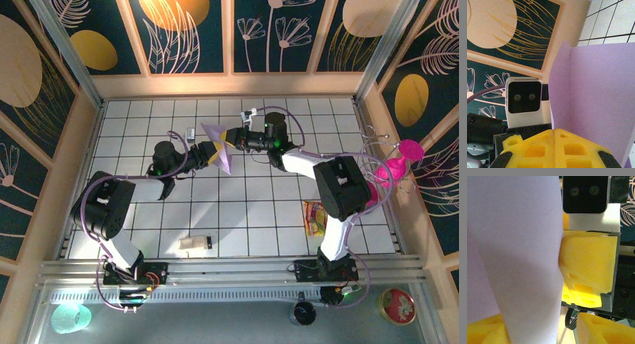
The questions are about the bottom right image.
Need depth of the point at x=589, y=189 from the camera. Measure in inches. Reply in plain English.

The distance from the camera to the point at x=589, y=189 is 6.4 inches.

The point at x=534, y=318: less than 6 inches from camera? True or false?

true

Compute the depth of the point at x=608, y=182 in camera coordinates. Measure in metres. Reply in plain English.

The point at x=608, y=182 appears at a camera distance of 0.156 metres.

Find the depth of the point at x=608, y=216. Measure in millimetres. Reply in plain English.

From where the picture was taken, the point at x=608, y=216 is about 167 millimetres away.

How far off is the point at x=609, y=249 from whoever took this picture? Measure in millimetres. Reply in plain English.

Along the camera's viewing axis, the point at x=609, y=249 is 98 millimetres out.

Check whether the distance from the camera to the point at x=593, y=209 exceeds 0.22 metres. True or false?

false

